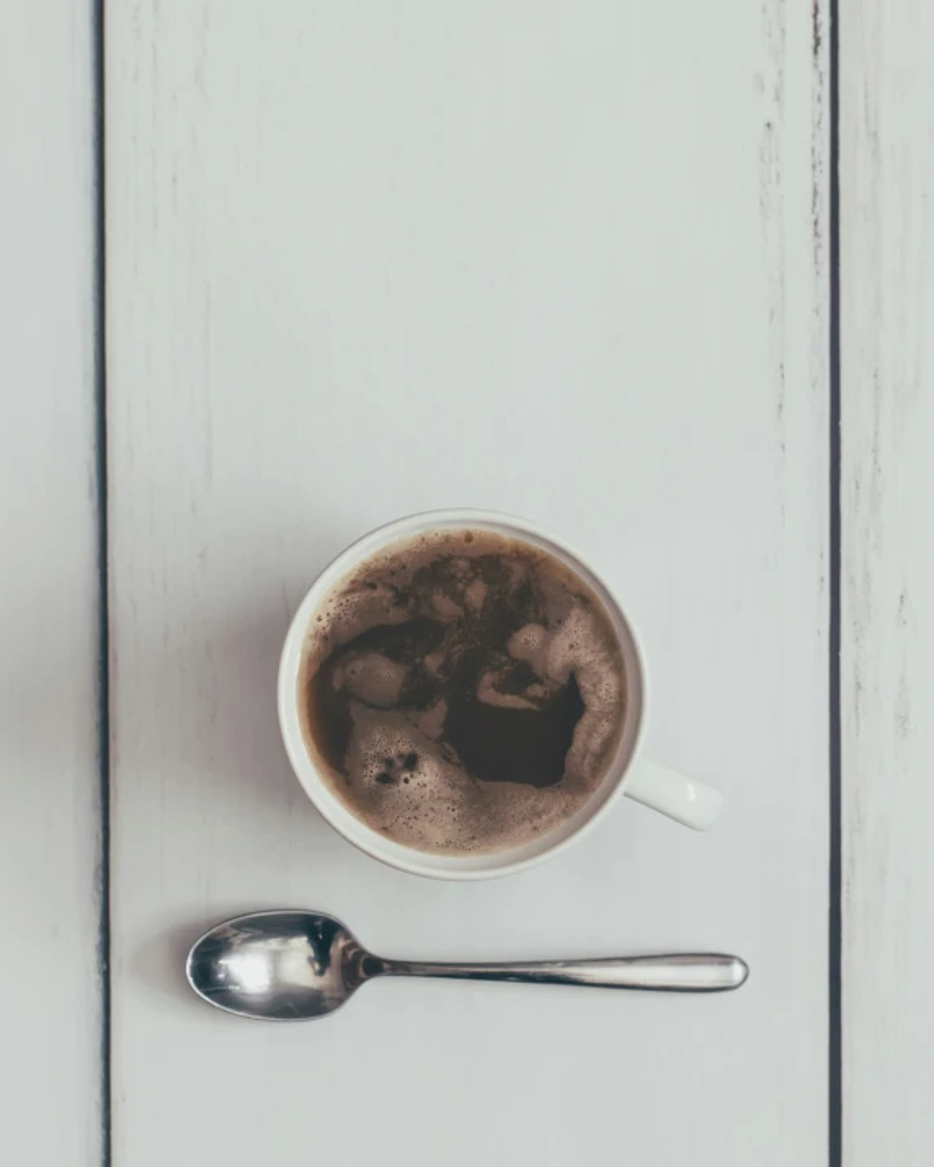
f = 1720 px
Q: Is the camera more than 18 cm away from the metal spoon at (338, 970)? Write 1 for yes and 0 for no.
A: 1
Q: Compute the depth of the spoon handle at (600, 973) in camera coordinates.
A: 43.0 cm
Q: how far is the mug handle at (673, 795) from the spot at (324, 909) in real life
A: 9.8 cm
